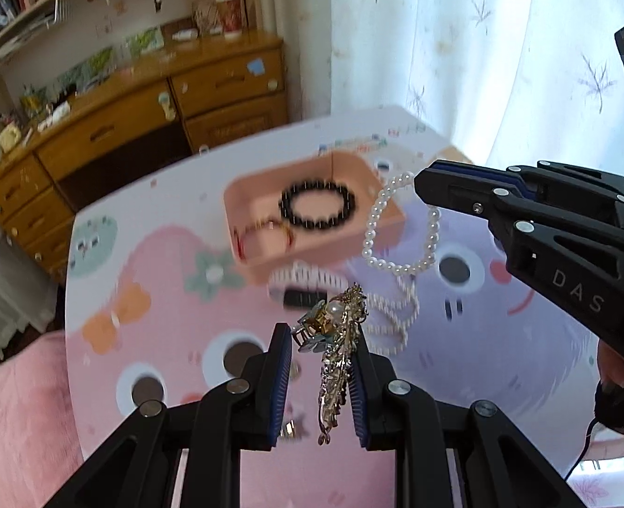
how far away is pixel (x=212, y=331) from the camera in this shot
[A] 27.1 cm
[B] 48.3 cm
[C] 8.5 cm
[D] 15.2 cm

A

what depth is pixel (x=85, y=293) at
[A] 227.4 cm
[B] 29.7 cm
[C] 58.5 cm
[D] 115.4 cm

B

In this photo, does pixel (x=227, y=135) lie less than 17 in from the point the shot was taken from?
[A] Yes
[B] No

B

